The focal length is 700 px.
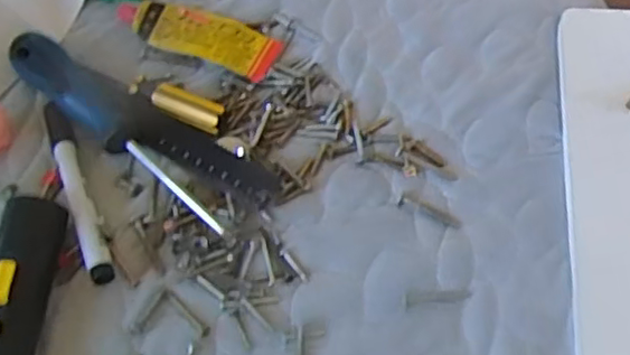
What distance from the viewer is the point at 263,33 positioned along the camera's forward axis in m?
0.488

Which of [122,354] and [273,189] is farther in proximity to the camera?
[273,189]

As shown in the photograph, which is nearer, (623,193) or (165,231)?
(165,231)

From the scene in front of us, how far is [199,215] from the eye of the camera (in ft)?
1.379

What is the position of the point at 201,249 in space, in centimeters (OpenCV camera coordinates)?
(-6.7, 4.2, 41.4)

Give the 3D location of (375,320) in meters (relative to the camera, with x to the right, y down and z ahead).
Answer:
(0.034, 0.081, 0.396)

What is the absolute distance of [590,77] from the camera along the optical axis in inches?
18.69

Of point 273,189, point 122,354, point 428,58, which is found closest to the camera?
point 122,354

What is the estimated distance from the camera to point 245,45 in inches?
18.80

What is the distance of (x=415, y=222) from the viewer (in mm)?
418

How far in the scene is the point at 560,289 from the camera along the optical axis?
0.399 meters

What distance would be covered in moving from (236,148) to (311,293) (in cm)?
10.4

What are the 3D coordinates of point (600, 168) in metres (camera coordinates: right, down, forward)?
(0.202, -0.006, 0.494)

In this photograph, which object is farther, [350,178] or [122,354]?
[350,178]

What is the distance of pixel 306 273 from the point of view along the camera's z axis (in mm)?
408

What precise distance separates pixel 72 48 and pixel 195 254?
178 mm

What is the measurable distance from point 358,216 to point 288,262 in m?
0.051

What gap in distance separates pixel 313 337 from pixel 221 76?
18.8 cm

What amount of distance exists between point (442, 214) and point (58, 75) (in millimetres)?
256

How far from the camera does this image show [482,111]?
0.459 meters

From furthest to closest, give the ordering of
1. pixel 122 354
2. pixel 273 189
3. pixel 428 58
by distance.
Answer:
pixel 428 58
pixel 273 189
pixel 122 354

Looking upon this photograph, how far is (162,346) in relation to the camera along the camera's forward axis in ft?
1.270

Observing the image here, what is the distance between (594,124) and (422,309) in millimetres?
200
